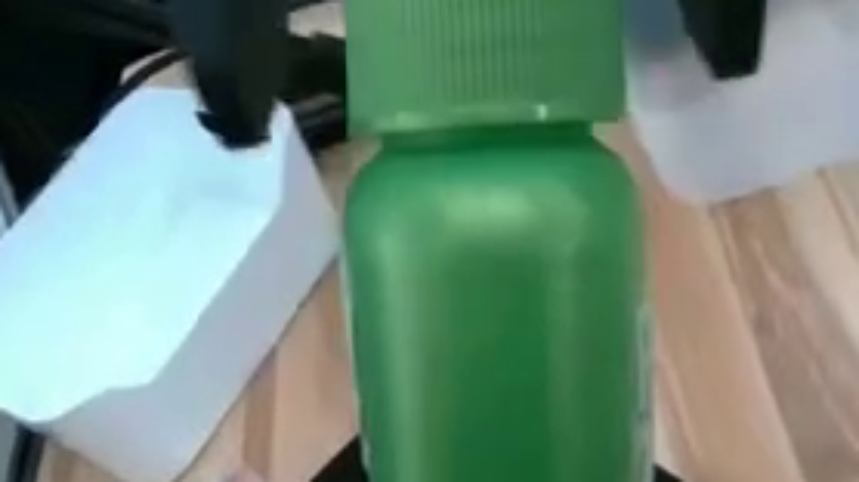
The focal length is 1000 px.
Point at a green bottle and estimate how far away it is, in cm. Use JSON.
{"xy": [495, 217], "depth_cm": 7.1}
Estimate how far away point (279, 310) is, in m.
0.51
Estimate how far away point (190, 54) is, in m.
0.09
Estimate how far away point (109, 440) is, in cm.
45.5
